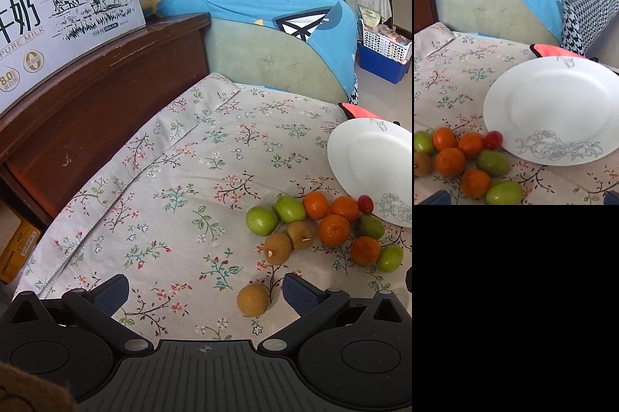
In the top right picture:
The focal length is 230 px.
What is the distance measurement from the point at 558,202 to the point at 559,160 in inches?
1.88

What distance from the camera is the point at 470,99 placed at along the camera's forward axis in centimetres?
36.1

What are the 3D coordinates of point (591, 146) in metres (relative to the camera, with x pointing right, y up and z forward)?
(0.086, -0.050, 0.259)

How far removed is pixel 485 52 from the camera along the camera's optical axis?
482 mm

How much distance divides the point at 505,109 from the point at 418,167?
14.2 cm

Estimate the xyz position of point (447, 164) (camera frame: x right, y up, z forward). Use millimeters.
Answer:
(-74, -65, 238)

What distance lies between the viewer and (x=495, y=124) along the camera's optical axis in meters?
0.304

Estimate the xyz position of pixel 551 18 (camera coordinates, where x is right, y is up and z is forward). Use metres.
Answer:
(0.068, 0.173, 0.457)

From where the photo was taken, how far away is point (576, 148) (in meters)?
0.262

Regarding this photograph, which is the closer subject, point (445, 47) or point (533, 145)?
point (533, 145)

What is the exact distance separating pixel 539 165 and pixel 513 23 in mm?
345

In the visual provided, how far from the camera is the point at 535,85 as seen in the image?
1.186 ft

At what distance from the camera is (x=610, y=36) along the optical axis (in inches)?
51.82

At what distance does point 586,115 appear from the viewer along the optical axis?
0.997ft

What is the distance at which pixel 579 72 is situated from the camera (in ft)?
1.198

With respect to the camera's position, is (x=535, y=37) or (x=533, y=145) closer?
(x=533, y=145)

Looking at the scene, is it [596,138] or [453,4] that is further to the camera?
[453,4]

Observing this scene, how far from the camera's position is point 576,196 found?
22.5cm

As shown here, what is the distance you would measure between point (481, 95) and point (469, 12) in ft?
0.894

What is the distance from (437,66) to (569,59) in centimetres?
25.3

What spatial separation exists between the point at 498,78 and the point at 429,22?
1.057ft

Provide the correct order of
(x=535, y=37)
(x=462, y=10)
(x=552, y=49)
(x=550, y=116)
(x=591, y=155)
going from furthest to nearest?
(x=462, y=10) → (x=535, y=37) → (x=552, y=49) → (x=550, y=116) → (x=591, y=155)

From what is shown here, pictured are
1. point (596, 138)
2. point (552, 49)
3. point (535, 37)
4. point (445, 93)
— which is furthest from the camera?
point (535, 37)
